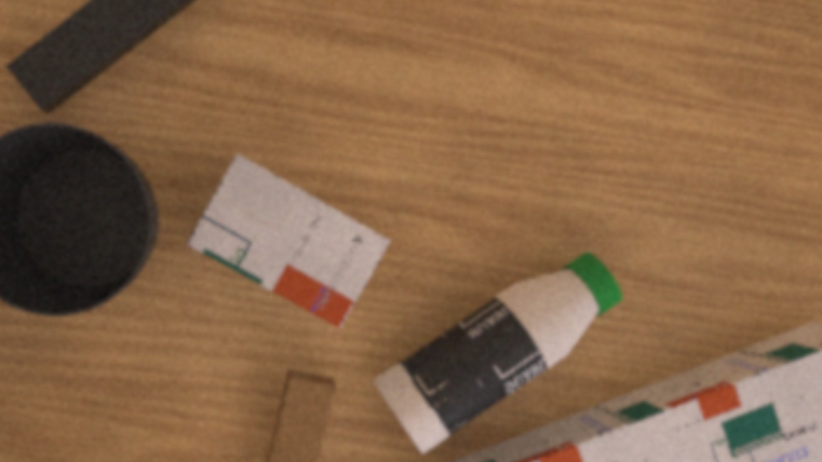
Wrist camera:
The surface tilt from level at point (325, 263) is 0 deg.
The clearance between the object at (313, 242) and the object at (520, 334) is 3 cm.
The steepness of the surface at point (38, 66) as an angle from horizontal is 0 deg.
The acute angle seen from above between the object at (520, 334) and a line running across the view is 34 deg.
